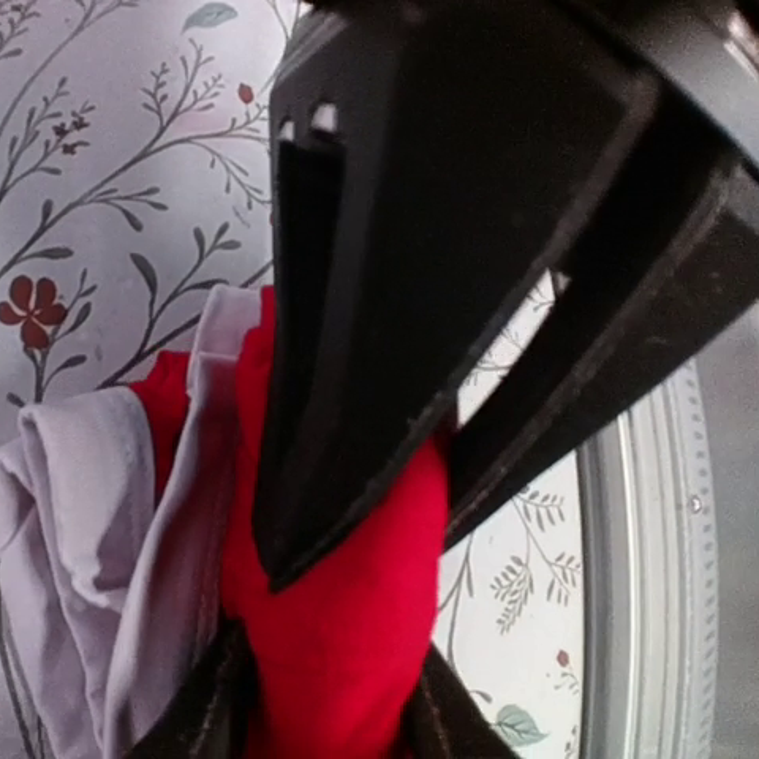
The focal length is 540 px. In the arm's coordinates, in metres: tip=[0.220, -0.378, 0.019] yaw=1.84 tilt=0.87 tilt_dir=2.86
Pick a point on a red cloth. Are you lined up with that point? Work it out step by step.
Red cloth: pixel (340, 644)
Going straight down, the gripper lands at: (271, 625)
Error right in the picture ≈ -0.016 m, after correcting for the viewing angle (in raw pixels, the point is right of the landing spot)
Error up in the picture ≈ 0.009 m, after correcting for the viewing angle (in raw pixels, the point is below the landing spot)
Picture right, in the arm's axes = (cos(yaw), sin(yaw)) = (cos(1.84), sin(1.84)) = (-0.266, 0.964)
Picture up, in the arm's axes = (-sin(yaw), cos(yaw)) = (-0.964, -0.266)
Move = error right × picture right + error up × picture up = -0.016 × (-0.266, 0.964) + 0.009 × (-0.964, -0.266) = (-0.004, -0.018) m
Target = tip + move = (0.220, -0.378) + (-0.004, -0.018) = (0.216, -0.396) m
Length of the move = √((-0.004)² + (-0.018)²) = 0.018 m
Lined up (within 0.02 m)? 0.018 < 0.02, so yes
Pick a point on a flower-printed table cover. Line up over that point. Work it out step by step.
Flower-printed table cover: pixel (45, 166)
Going straight down, the gripper lands at: (271, 625)
Error right in the picture ≈ -0.062 m
Error up in the picture ≈ 0.100 m
Picture right, in the arm's axes = (cos(yaw), sin(yaw)) = (cos(1.84), sin(1.84)) = (-0.266, 0.964)
Picture up, in the arm's axes = (-sin(yaw), cos(yaw)) = (-0.964, -0.266)
Move = error right × picture right + error up × picture up = -0.062 × (-0.266, 0.964) + 0.100 × (-0.964, -0.266) = (-0.080, -0.086) m
Target = tip + move = (0.220, -0.378) + (-0.080, -0.086) = (0.140, -0.464) m
Length of the move = √((-0.080)² + (-0.086)²) = 0.117 m
Lined up already (within 0.02 m)? 0.117 ≥ 0.02, so no
